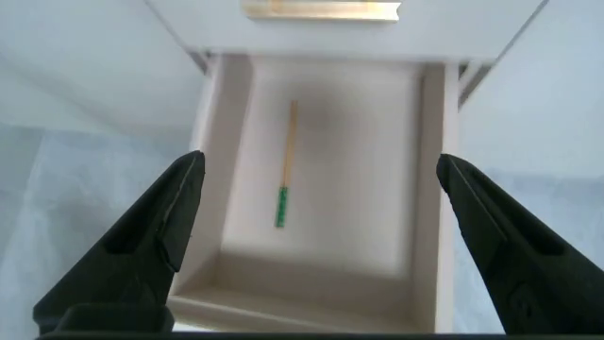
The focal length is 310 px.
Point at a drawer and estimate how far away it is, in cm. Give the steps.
Position in the image: (447, 29)
Opposite edges: (173, 30), (518, 30)
Size in pixels = 518 − 173 = 345 px
Physical size ≈ 36.5 cm
Distance = focal length × physical size ÷ size in pixels = 310 × 36.5 ÷ 345 = 32.8 cm
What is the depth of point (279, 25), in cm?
32.4
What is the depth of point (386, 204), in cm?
51.7
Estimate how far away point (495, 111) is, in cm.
45.2
